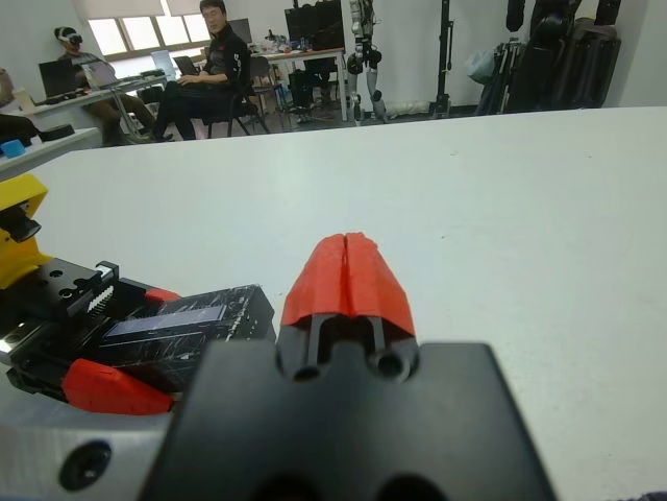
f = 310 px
How far is it from the spot at [311, 90] over to the spot at [558, 308]?
Options: 384.2 cm | 647.6 cm
Answer:
384.2 cm
How far is it from the spot at [534, 301] over to the spot at [169, 194]?
Options: 69.7 cm | 47.1 cm
Answer:
47.1 cm
How far is it from the spot at [278, 27] over to the spot at [254, 190]?
Options: 384.2 cm | 212.1 cm | 117.1 cm
Answer:
384.2 cm
